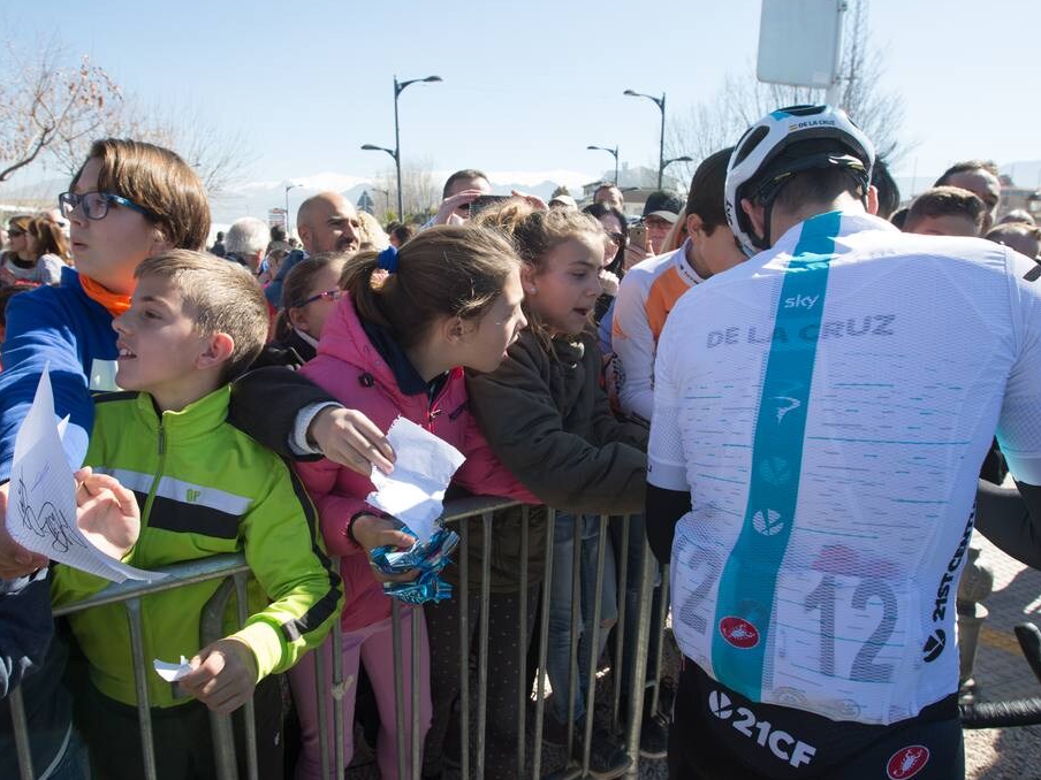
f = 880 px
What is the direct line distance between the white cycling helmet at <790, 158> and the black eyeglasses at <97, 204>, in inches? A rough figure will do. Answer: Around 40 inches.
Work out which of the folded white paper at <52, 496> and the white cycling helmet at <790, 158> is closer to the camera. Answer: The folded white paper.
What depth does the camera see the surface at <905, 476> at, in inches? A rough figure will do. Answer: Around 38 inches.
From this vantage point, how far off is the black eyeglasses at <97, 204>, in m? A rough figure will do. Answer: Around 1.36 metres.
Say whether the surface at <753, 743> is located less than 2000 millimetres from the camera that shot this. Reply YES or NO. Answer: YES.
